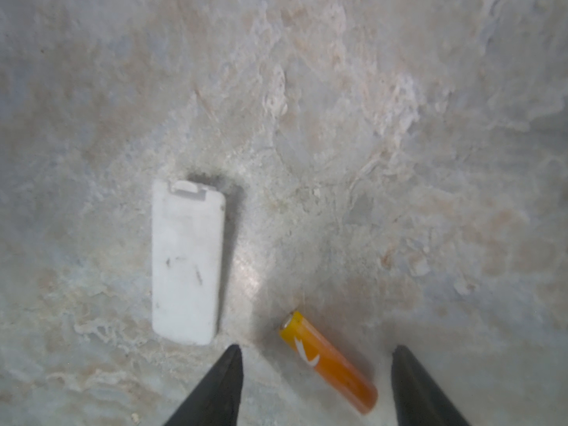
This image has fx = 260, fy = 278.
Using the white battery cover at (186, 260) as the anchor, say whether the loose orange battery is right or left of it in the image.
a. right b. left
a
With the white battery cover at (186, 260) as the fixed target, is the loose orange battery moved down or up in the image?
a. down b. up
b
